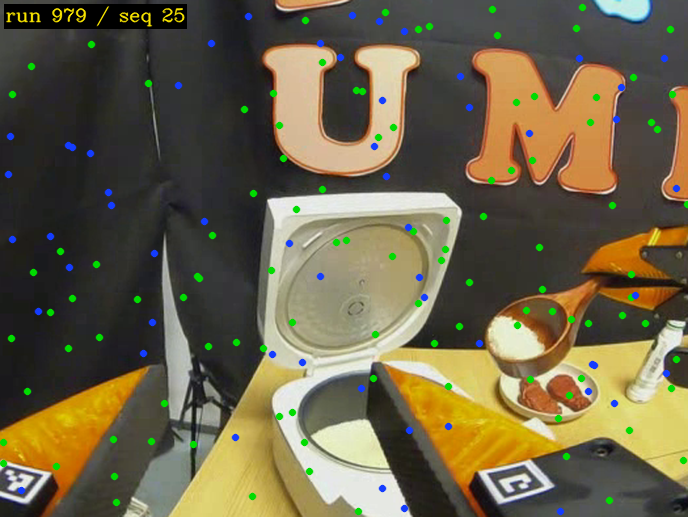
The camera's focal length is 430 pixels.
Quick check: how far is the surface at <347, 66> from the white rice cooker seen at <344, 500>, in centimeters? 84.1
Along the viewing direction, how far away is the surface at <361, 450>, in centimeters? 50.9
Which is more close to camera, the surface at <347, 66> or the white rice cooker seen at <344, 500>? white rice cooker seen at <344, 500>
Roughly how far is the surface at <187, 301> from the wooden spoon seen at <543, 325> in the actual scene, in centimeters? 93.2
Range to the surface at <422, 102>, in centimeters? 80.1
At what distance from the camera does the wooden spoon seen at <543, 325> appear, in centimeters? 33.3
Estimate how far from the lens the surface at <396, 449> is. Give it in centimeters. 12.0
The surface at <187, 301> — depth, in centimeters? 105.5
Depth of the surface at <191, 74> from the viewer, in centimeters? 83.0
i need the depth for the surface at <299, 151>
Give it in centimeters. 88.3
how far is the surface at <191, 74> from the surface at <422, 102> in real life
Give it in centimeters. 53.1
